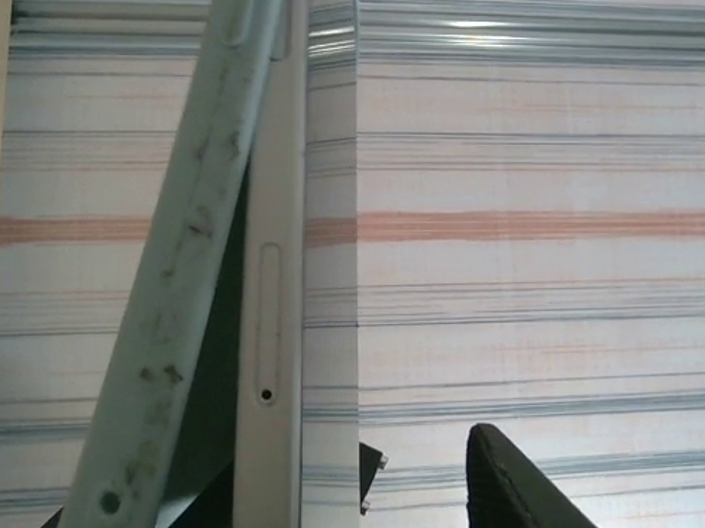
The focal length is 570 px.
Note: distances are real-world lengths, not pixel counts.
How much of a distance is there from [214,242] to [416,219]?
2.059 feet

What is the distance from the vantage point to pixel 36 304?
2.118 feet

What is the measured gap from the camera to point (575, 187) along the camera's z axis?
72.0 centimetres

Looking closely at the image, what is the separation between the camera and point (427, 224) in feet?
2.288

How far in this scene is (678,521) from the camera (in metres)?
0.675

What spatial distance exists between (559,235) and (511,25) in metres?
0.274

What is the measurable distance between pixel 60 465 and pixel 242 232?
2.174 ft

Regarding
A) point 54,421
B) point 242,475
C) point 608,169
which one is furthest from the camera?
point 608,169

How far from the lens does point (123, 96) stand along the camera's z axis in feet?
2.246

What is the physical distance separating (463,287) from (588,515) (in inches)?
12.28

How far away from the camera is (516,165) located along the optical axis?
717mm

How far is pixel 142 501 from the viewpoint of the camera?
72 millimetres

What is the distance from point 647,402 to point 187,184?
0.749m

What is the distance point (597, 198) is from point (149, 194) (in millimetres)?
559

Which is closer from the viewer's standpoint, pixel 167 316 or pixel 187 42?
pixel 167 316

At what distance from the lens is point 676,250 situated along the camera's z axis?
0.720 meters

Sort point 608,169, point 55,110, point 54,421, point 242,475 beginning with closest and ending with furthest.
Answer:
point 242,475 → point 54,421 → point 55,110 → point 608,169

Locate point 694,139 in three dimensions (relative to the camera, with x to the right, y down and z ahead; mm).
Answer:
(461, -168, 742)

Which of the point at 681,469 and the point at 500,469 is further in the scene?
the point at 681,469

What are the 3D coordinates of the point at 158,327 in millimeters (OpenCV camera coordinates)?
(-26, 9, 76)

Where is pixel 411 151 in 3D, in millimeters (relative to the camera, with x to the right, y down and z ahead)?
(75, -142, 707)

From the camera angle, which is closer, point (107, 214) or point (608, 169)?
point (107, 214)

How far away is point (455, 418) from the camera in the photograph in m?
0.670
